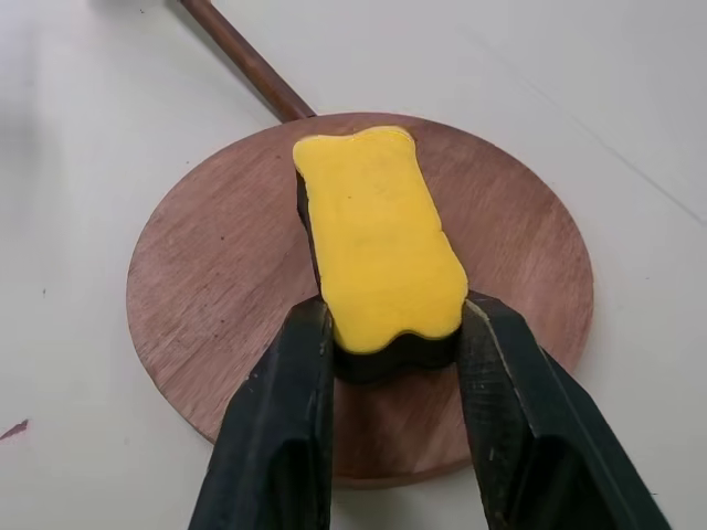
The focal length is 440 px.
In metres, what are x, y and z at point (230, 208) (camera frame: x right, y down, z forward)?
(-0.040, -0.020, 0.148)

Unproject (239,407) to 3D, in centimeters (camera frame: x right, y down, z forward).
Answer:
(-1.6, 2.1, 6.4)

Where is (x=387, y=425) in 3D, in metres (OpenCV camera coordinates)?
(0.009, 0.038, 0.102)

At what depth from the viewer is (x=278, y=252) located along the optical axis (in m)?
0.136

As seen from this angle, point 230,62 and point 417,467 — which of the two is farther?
point 230,62

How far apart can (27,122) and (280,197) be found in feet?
0.468

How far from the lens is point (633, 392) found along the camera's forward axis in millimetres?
115

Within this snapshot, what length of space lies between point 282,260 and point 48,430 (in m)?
0.077

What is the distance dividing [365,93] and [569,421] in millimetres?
183

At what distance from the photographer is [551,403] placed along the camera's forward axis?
0.062 metres

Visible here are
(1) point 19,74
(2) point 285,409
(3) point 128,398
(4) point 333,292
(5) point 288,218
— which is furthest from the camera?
(1) point 19,74

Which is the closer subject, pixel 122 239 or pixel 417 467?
pixel 417 467

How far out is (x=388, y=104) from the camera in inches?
7.96

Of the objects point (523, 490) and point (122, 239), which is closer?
point (523, 490)

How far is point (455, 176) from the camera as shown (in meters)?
0.155

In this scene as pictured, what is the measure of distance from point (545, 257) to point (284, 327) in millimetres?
91

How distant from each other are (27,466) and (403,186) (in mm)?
118

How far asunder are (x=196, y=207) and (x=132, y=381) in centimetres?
6.0

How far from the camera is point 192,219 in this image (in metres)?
0.145

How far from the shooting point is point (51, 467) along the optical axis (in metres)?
0.108

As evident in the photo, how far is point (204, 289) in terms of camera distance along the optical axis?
12.8 cm

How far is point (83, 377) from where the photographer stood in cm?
12.3

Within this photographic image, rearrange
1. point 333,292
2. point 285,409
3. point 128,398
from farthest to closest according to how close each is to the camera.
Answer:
point 128,398 → point 333,292 → point 285,409
